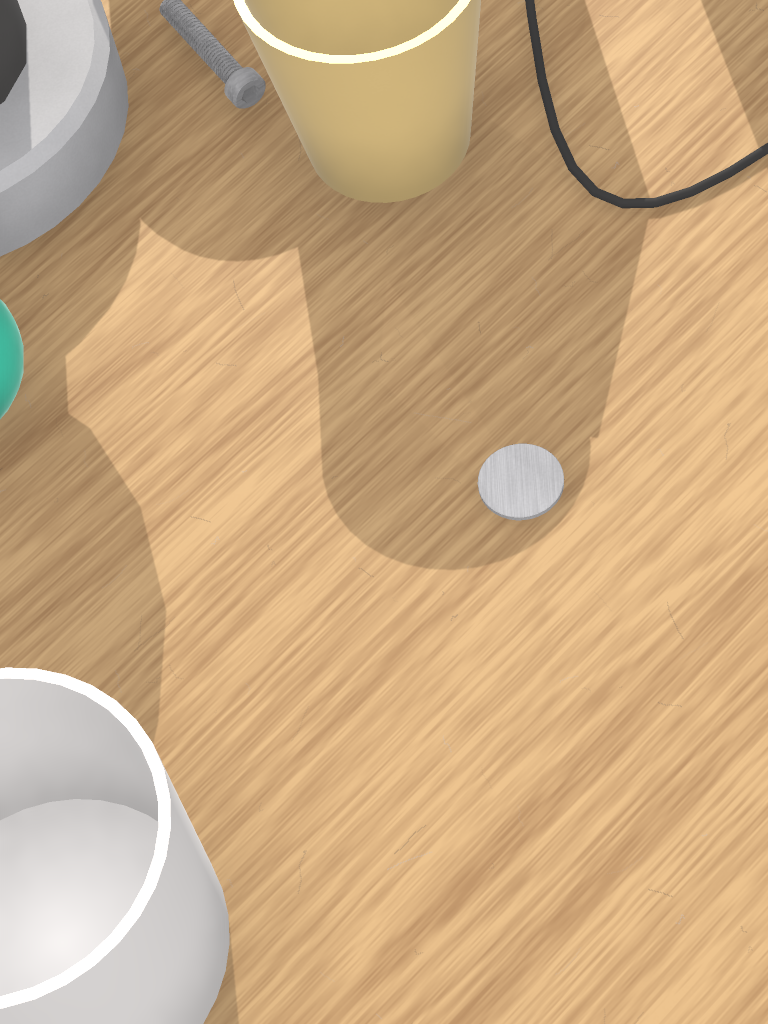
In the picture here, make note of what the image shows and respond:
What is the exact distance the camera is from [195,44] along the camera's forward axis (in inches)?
30.37

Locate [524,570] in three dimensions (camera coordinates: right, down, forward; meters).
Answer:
(0.039, 0.016, 0.667)

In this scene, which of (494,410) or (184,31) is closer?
(494,410)

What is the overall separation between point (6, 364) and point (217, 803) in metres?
0.143

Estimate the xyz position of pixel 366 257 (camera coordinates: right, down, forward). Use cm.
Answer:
(-0.5, -7.8, 72.9)

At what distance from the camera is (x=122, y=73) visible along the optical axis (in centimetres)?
76.4

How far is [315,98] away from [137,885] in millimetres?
231

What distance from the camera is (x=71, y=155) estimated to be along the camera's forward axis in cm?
73.2

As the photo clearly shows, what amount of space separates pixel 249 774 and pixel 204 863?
5.0cm

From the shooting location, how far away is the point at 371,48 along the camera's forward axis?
75.2 centimetres

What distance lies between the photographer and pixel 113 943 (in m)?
0.543

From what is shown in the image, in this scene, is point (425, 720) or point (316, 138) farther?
point (316, 138)

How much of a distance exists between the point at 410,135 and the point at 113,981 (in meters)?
0.278

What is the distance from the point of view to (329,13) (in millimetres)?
736

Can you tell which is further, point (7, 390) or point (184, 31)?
point (184, 31)

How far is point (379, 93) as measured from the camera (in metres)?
0.682

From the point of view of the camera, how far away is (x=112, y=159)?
2.478 ft

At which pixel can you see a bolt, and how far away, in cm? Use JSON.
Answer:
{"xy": [215, 55], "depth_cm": 76.5}
